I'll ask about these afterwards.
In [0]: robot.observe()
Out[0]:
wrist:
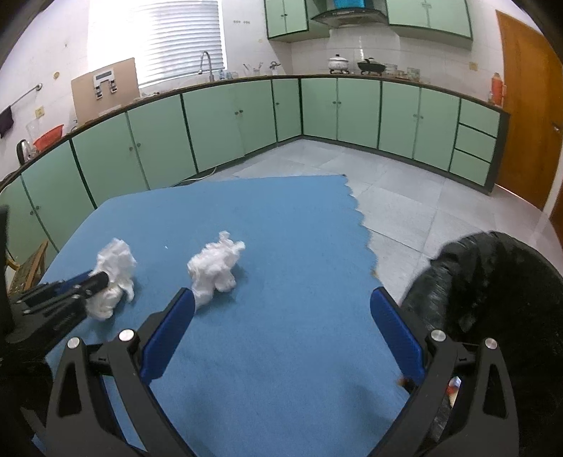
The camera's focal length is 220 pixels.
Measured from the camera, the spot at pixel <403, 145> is 1.613 m away.
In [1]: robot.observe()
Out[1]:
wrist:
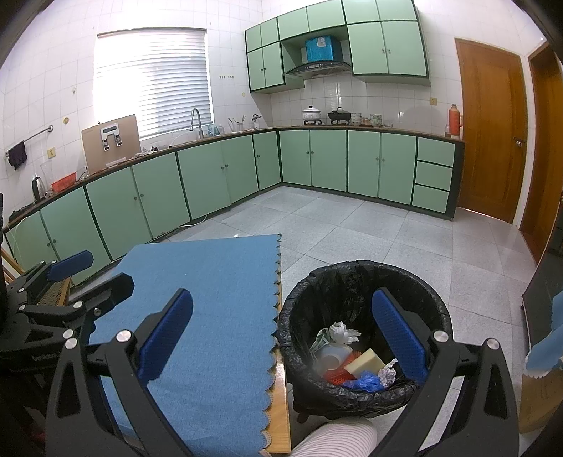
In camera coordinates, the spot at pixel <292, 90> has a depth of 2.614 m.
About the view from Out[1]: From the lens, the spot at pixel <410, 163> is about 1.674 m away.
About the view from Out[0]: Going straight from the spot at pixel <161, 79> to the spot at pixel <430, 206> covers 2.377 m.
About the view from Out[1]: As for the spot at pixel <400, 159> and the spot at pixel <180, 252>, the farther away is the spot at pixel <400, 159>.
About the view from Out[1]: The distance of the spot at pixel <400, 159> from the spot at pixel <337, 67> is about 1.202 m.
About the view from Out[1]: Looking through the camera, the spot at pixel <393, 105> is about 1.903 m away.
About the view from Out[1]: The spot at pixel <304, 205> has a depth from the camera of 2.176 m.
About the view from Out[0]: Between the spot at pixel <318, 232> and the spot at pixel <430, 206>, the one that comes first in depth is the spot at pixel <318, 232>.
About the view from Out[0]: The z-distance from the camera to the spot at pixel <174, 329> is 0.081 m.
